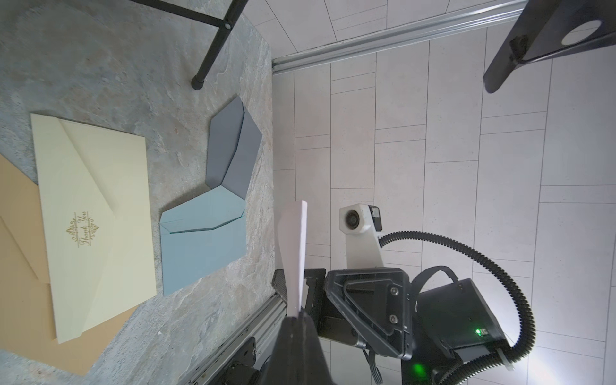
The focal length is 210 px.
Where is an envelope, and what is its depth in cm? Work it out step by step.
Location: (90, 161)
Opposite edges: (87, 125), (108, 319)
Size in pixels = √((108 - 87)² + (319 - 125)²) = 195 px
Actual size ≈ 22.1 cm
Distance = focal length × actual size / size in pixels = 210 × 22.1 / 195 = 23.8 cm
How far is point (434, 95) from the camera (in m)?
0.571
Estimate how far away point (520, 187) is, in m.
0.524
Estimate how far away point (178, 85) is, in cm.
35.3
